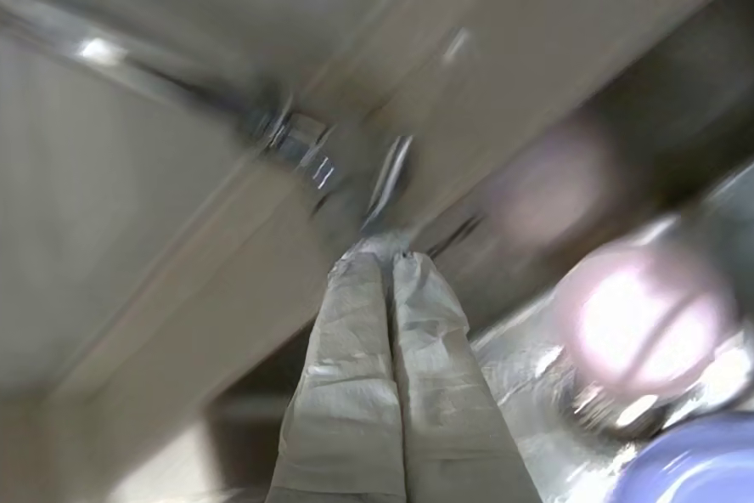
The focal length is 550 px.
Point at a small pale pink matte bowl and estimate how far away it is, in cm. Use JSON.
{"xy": [643, 298], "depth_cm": 43.3}
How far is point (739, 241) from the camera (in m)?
0.398
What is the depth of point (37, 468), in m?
0.545
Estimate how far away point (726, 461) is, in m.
0.388
